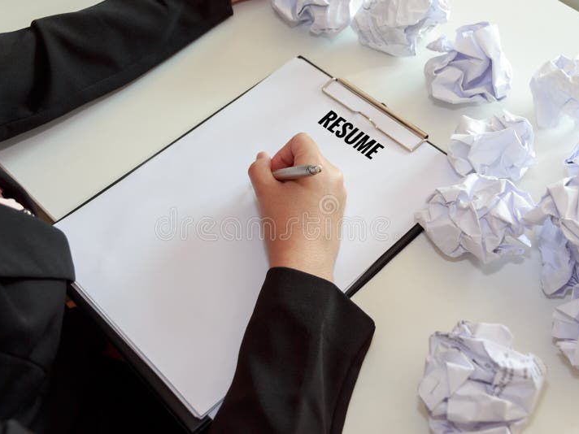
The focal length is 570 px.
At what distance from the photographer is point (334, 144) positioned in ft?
2.20

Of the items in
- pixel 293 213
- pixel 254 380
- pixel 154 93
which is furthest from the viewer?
pixel 154 93

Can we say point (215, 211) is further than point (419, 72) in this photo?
No

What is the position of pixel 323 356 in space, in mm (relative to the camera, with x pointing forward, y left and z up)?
(528, -31, -130)

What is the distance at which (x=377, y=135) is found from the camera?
68 centimetres

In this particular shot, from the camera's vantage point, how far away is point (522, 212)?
585 millimetres

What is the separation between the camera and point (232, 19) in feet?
2.61

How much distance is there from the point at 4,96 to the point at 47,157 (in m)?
0.09

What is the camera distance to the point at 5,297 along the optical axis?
1.58 feet

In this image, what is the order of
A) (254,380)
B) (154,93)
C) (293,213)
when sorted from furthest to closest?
1. (154,93)
2. (293,213)
3. (254,380)

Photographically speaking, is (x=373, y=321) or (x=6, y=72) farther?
(x=6, y=72)

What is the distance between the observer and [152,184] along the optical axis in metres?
0.65

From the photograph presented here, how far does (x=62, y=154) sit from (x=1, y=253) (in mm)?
218

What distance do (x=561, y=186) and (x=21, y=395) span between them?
55 centimetres

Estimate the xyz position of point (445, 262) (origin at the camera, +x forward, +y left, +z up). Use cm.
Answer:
(61, -17, -5)

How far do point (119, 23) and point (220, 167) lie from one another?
24 cm

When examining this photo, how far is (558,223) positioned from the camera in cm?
56

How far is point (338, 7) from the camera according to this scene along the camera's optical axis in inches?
29.3

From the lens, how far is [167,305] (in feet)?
1.89

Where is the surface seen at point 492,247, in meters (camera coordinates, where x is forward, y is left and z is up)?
(0.58, -0.20, -0.03)

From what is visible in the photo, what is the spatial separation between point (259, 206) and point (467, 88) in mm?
296

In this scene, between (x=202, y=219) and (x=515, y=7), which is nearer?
(x=202, y=219)

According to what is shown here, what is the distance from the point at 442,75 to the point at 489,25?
3.2 inches
